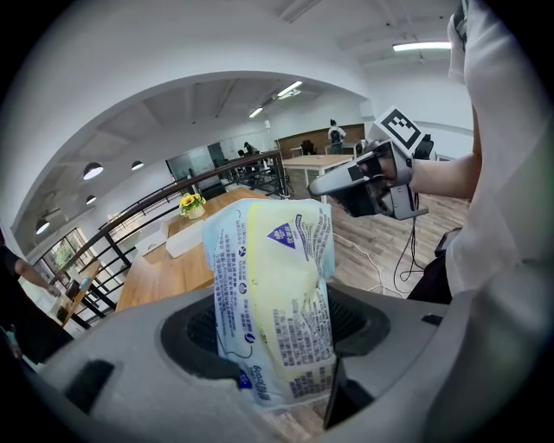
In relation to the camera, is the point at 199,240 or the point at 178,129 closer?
the point at 199,240

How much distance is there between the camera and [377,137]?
0.464 feet

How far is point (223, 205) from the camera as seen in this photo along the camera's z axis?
939 mm

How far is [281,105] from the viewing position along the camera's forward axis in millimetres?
4891

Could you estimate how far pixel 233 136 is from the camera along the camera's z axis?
5.689 meters

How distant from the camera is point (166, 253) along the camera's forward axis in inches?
22.03

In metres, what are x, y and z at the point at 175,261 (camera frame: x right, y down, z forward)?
(-0.458, 0.182, 0.489)

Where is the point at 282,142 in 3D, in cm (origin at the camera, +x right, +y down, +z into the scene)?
(30.2, -408.8, 609.8)

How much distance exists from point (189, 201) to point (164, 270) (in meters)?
0.505

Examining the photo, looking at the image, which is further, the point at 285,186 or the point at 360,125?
the point at 360,125

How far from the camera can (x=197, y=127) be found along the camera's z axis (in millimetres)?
4646

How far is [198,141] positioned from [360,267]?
730.6cm

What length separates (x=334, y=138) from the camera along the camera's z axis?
12.472ft

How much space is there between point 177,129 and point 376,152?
23.670ft

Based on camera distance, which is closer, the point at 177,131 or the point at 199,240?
the point at 199,240

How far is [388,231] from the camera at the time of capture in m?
1.290

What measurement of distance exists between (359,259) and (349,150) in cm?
414.3

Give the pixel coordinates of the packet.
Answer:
[272,294]
